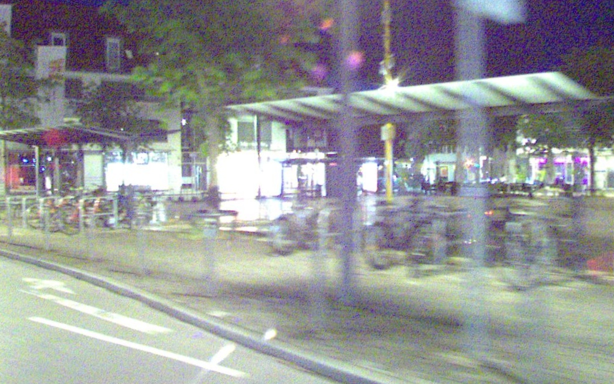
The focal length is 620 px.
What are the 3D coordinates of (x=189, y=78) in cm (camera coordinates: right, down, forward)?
(-272, -253, 1411)

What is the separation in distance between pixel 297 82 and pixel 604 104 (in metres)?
6.38

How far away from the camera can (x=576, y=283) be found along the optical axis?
7.92 meters

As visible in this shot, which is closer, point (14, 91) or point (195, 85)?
point (195, 85)

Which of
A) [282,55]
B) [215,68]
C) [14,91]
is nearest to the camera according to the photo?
[215,68]

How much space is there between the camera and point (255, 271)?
871 centimetres

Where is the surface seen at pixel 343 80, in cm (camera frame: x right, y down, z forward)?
(37, -115, 665)

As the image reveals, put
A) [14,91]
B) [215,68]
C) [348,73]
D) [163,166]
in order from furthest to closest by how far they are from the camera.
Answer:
[163,166] → [14,91] → [215,68] → [348,73]

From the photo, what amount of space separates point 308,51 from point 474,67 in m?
8.78

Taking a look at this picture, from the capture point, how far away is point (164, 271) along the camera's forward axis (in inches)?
354

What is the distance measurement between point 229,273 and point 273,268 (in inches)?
30.4

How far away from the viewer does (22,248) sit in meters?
12.2

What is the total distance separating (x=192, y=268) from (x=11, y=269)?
3.38 m

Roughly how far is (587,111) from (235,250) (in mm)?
5968

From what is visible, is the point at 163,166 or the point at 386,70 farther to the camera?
the point at 163,166

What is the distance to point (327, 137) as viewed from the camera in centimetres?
6630

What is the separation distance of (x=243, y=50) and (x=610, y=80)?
1286 inches

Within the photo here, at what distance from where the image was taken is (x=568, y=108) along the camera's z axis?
8.66 m

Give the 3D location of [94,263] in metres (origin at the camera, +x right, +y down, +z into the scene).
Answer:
(-3.50, 1.14, 9.99)

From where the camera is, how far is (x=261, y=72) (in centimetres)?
1232

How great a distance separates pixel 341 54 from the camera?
261 inches

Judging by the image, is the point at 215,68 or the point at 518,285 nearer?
the point at 518,285

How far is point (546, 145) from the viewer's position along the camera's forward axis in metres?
39.0
